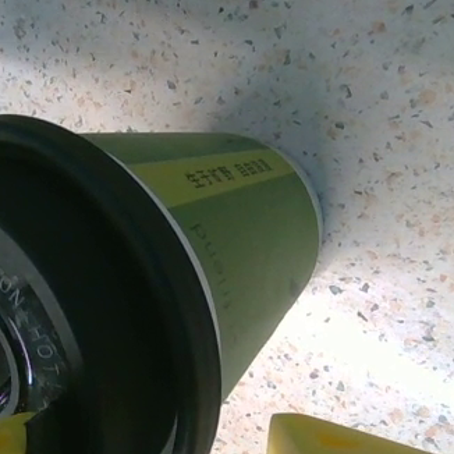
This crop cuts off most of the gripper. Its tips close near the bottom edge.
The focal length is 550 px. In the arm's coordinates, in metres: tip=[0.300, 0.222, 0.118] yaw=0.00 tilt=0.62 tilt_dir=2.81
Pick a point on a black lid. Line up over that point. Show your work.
Black lid: pixel (24, 330)
Where the gripper would land: (160, 439)
Error right in the picture ~ -0.019 m
Error up in the picture ~ 0.019 m
Picture right, in the arm's axes = (cos(yaw), sin(yaw)) = (cos(0.00), sin(0.00)) = (1.000, 0.000)
Picture up, in the arm's axes = (-sin(yaw), cos(yaw)) = (0.000, 1.000)
Move = error right * picture right + error up * picture up = -0.019 * (1.000, 0.000) + 0.019 * (0.000, 1.000) = (-0.019, 0.019) m
New position = tip + move = (0.300, 0.222) + (-0.019, 0.019) = (0.281, 0.241) m
Length of the move = sqrt((-0.019)**2 + 0.019**2) = 0.027 m
Already lined up (within 0.02 m)? 0.027 >= 0.02, so no
